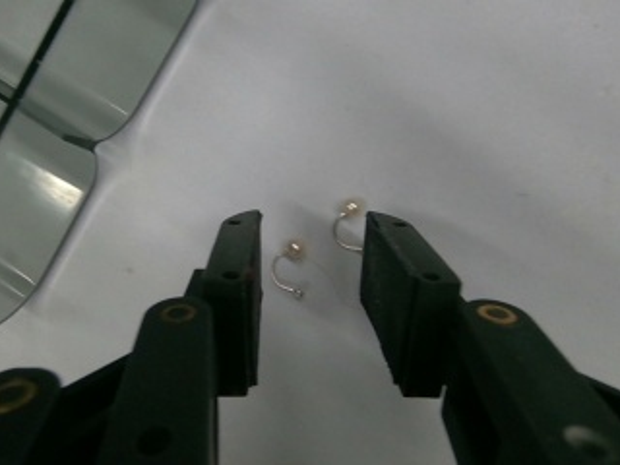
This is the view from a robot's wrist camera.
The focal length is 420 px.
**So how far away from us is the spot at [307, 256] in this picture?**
From the viewpoint of this photo, the spot at [307, 256] is 12.0 centimetres away.

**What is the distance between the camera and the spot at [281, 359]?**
The spot at [281, 359] is at a depth of 12.2 centimetres.

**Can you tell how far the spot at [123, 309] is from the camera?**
From the lens, the spot at [123, 309] is about 12.3 centimetres away.

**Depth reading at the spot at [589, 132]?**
The image puts the spot at [589, 132] at a depth of 11.7 centimetres.

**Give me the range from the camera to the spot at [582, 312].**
The range from the camera to the spot at [582, 312] is 12.0 centimetres.

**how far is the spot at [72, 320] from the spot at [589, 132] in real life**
The spot at [589, 132] and the spot at [72, 320] sit about 15.6 centimetres from each other.

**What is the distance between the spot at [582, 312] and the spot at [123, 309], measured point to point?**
Measured point to point, the spot at [582, 312] and the spot at [123, 309] are 13.0 centimetres apart.

